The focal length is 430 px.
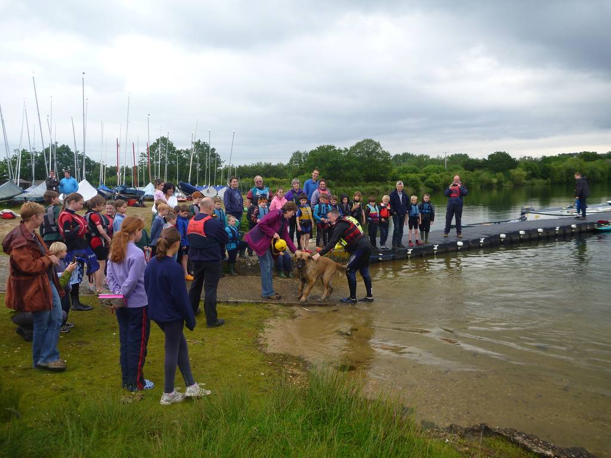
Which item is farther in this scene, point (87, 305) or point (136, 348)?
point (87, 305)

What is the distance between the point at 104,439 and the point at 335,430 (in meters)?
1.93

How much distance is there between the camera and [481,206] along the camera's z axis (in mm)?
41125

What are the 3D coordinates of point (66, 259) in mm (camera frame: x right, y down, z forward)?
(-3831, 483, 6910)

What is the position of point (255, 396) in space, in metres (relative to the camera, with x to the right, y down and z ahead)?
(-0.53, 1.77, 4.55)

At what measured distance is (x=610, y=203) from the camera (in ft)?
88.8

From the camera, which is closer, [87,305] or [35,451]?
[35,451]

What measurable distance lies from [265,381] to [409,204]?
10.4 m

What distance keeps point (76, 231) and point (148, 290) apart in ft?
10.5

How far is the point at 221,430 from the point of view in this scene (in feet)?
11.6

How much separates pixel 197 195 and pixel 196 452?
7178 millimetres

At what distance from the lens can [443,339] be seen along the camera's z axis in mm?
6836

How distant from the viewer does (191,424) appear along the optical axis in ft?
12.1

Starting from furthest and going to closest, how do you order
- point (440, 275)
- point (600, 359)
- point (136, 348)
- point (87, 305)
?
1. point (440, 275)
2. point (87, 305)
3. point (600, 359)
4. point (136, 348)

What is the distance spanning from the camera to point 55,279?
5.32m

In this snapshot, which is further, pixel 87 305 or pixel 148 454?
pixel 87 305

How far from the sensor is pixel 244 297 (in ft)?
27.9

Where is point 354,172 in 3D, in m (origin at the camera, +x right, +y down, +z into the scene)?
(8.50, -9.85, 75.31)

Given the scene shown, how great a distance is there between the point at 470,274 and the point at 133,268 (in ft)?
32.5

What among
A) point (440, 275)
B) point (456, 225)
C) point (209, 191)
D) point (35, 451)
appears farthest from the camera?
point (209, 191)

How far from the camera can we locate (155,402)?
4.36 meters

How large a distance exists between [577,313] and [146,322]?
25.7 feet

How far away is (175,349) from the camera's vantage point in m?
4.33
